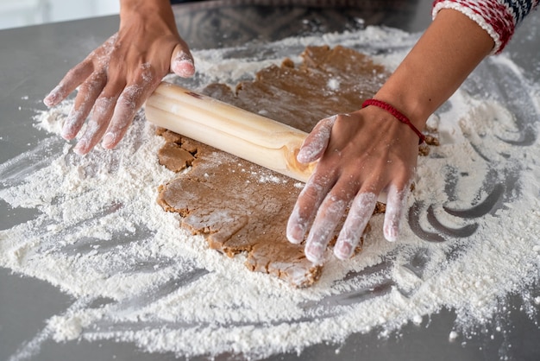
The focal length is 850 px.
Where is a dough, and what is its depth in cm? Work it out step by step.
Location: (256, 188)
Opposite edges: (210, 245), (337, 47)
Apparent size = sqrt((337 - 210)^2 + (245 - 47)^2) = 235 px
Actual size: about 25.0 cm
Distance from the camera = focal length * actual size / apparent size = 850 * 25.0 / 235 = 90.4 cm
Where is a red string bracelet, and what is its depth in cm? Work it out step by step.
Location: (396, 116)
Opposite edges: (367, 99), (424, 136)
Apparent size = sqrt((424 - 367)^2 + (136 - 99)^2) = 68 px
Actual size: about 6.9 cm
Distance from the camera = focal length * actual size / apparent size = 850 * 6.9 / 68 = 86.2 cm
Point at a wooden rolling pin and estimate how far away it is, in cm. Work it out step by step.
Location: (229, 129)
Opposite edges: (150, 98), (314, 163)
Apparent size = sqrt((314 - 150)^2 + (163 - 98)^2) = 176 px
Actual size: about 18.9 cm
Distance from the camera = focal length * actual size / apparent size = 850 * 18.9 / 176 = 91.3 cm
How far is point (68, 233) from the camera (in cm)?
84.4
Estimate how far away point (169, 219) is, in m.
0.858
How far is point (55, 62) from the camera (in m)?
1.091
